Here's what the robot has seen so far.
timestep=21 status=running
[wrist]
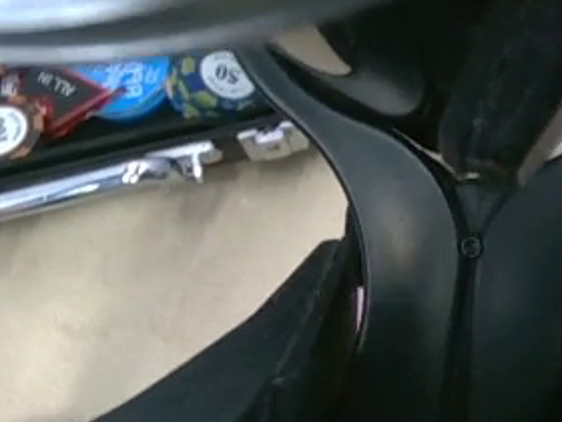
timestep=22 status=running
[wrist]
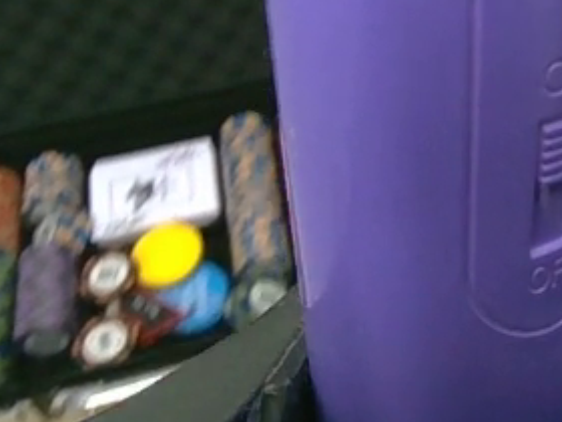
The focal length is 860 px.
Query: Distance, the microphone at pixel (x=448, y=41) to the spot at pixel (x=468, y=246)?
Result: Somewhere around 0.019 meters.
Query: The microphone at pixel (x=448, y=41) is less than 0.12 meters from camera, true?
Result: Yes.
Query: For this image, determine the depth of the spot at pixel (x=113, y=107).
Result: Roughly 0.727 meters.
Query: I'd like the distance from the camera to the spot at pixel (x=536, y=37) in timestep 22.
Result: Approximately 0.063 meters.
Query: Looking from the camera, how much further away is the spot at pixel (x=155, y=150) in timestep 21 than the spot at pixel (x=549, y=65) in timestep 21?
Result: 0.340 meters, approximately.
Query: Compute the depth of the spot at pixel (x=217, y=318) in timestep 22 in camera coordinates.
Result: 0.627 meters or so.
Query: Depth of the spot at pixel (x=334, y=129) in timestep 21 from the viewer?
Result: The camera is 0.102 meters from the spot at pixel (x=334, y=129) in timestep 21.
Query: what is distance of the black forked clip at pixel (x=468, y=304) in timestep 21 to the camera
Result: Close to 0.102 meters.
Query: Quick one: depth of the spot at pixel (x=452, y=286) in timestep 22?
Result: It's about 0.075 meters away.
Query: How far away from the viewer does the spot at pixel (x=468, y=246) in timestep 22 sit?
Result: The camera is 0.073 meters from the spot at pixel (x=468, y=246) in timestep 22.
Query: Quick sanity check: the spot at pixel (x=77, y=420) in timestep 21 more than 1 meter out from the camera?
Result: No.
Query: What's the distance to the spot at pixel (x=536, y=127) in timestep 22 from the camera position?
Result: 0.067 meters or so.
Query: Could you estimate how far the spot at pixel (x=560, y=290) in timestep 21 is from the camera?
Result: The camera is 0.100 meters from the spot at pixel (x=560, y=290) in timestep 21.
